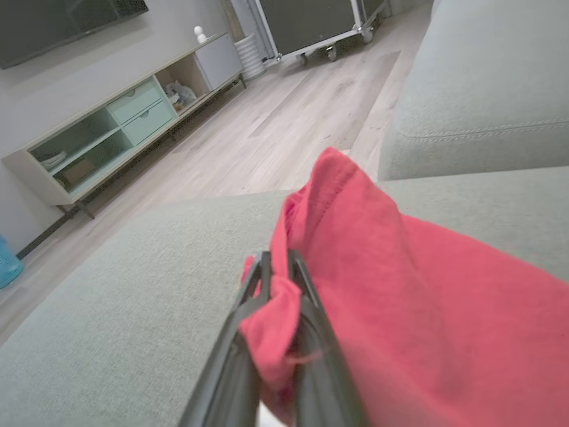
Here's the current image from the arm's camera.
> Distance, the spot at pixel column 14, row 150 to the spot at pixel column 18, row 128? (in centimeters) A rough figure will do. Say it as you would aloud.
thirteen centimetres
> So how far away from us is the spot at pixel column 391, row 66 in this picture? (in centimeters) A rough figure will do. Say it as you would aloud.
one hundred seventy-six centimetres
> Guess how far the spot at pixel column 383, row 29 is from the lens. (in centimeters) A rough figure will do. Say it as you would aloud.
two hundred fifty-four centimetres
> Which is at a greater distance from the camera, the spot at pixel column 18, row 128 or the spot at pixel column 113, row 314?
the spot at pixel column 18, row 128
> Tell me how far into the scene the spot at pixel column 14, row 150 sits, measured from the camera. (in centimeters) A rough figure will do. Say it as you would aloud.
one hundred sixty-eight centimetres
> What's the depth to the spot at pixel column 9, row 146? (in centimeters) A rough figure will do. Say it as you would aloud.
one hundred sixty-six centimetres
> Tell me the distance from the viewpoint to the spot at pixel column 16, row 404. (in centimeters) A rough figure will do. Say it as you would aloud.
twenty-four centimetres
